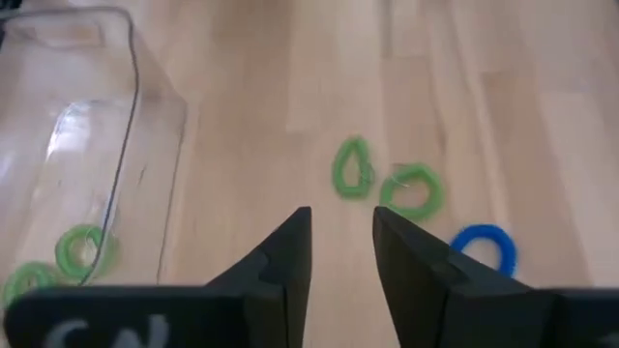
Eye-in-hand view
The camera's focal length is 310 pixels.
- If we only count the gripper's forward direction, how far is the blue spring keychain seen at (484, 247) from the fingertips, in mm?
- 123 mm.
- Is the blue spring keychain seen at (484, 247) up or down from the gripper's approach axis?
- Down.
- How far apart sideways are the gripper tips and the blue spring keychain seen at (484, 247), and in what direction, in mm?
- 135 mm to the right.
